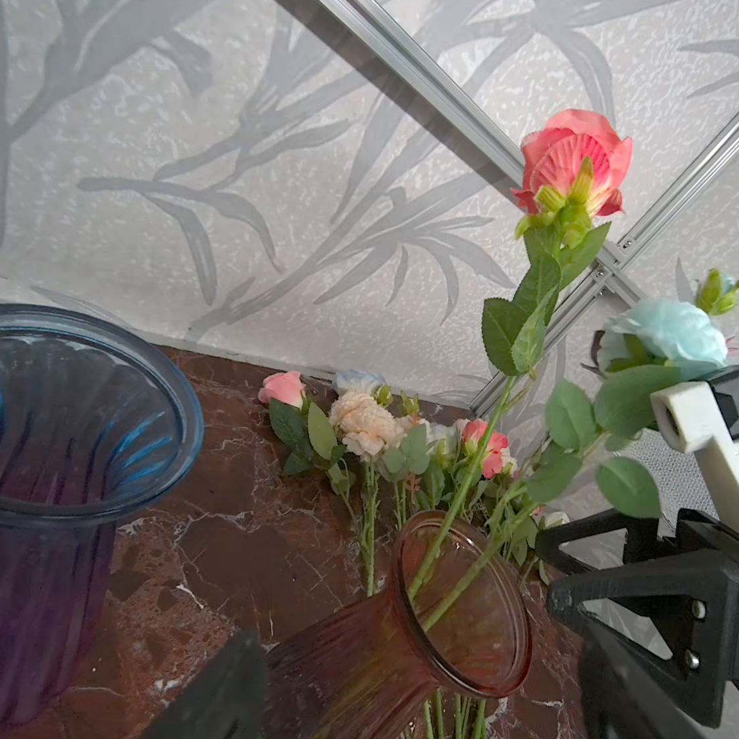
How far away along the pointing direction is the reddish vase at (353,674) from the gripper fingertips?
=> 4.1 inches
How far away along the pointing direction is the purple vase at (33,416) from the gripper fingertips?
=> 4.5 inches
L/R offset to the reddish vase at (353,674) from the tips?
=> left by 1.5 inches
Operator question: is the purple vase at (33,416) to the gripper's left in this view? True or false?
=> true
